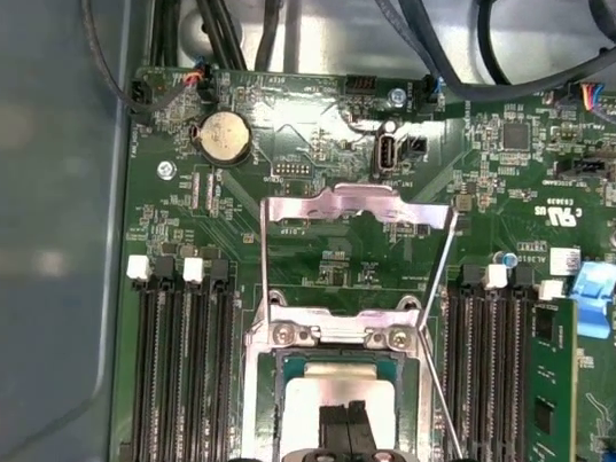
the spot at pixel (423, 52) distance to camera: 15.0 cm
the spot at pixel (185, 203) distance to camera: 18.8 cm
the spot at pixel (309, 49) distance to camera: 20.8 cm
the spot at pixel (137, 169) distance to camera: 18.9 cm
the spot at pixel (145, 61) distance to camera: 20.1 cm
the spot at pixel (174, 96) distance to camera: 17.4 cm
